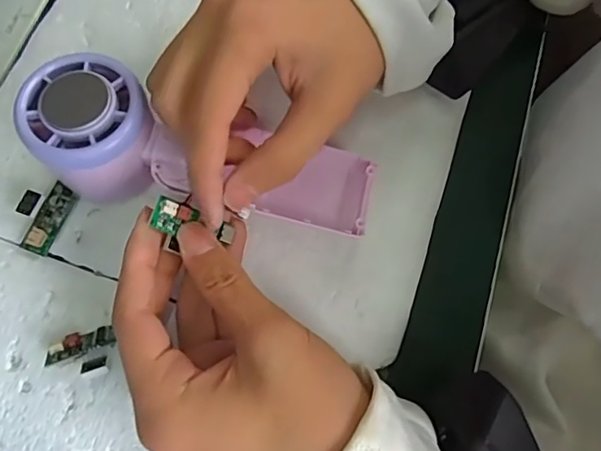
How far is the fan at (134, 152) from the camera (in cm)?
26.5
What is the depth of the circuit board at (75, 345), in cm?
25.1
